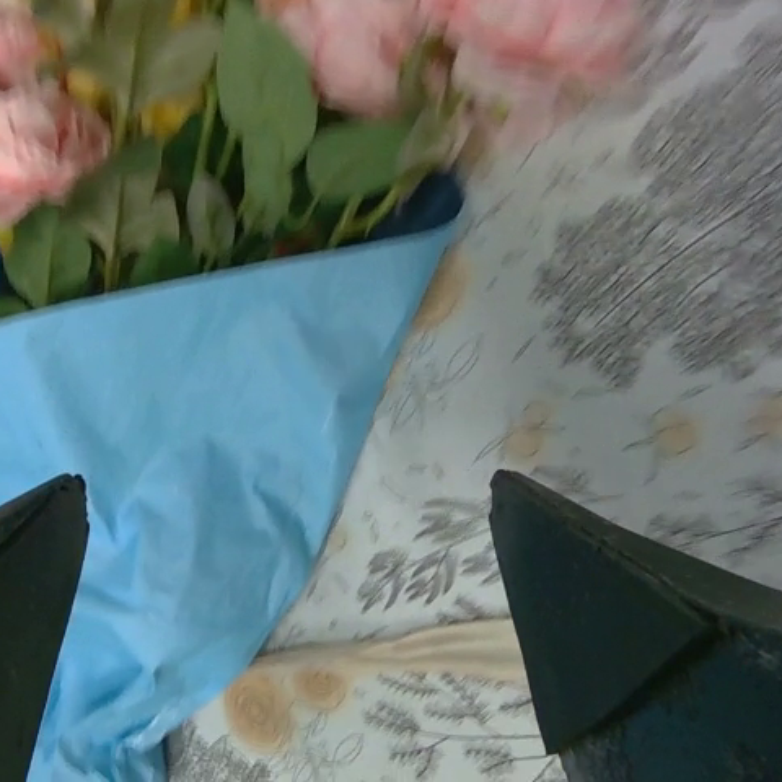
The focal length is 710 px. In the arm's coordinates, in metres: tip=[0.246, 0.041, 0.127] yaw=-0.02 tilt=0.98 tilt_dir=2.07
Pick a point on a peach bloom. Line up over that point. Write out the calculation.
Peach bloom: pixel (18, 139)
Spot straight below the gripper: (502, 428)
Error right in the picture ≈ -0.143 m
Error up in the picture ≈ 0.105 m
Picture right, in the arm's axes = (cos(yaw), sin(yaw)) = (cos(-0.02), sin(-0.02)) = (1.000, -0.020)
Picture up, in the arm's axes = (-sin(yaw), cos(yaw)) = (0.020, 1.000)
Move = error right * picture right + error up * picture up = -0.143 * (1.000, -0.020) + 0.105 * (0.020, 1.000) = (-0.141, 0.108) m
Target = tip + move = (0.246, 0.041) + (-0.141, 0.108) = (0.105, 0.149) m
Distance to move = sqrt((-0.141)^2 + 0.108^2) = 0.178 m
Lined up before moving (within 0.02 m)? 0.178 >= 0.02, so no
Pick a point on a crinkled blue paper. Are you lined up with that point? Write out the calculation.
Crinkled blue paper: pixel (186, 390)
Spot straight below the gripper: (502, 428)
Error right in the picture ≈ -0.097 m
Error up in the picture ≈ 0.014 m
Picture right, in the arm's axes = (cos(yaw), sin(yaw)) = (cos(-0.02), sin(-0.02)) = (1.000, -0.020)
Picture up, in the arm's axes = (-sin(yaw), cos(yaw)) = (0.020, 1.000)
Move = error right * picture right + error up * picture up = -0.097 * (1.000, -0.020) + 0.014 * (0.020, 1.000) = (-0.097, 0.016) m
Target = tip + move = (0.246, 0.041) + (-0.097, 0.016) = (0.149, 0.057) m
Distance to move = sqrt((-0.097)^2 + 0.016^2) = 0.098 m
Lined up (within 0.02 m)? 0.098 >= 0.02, so no
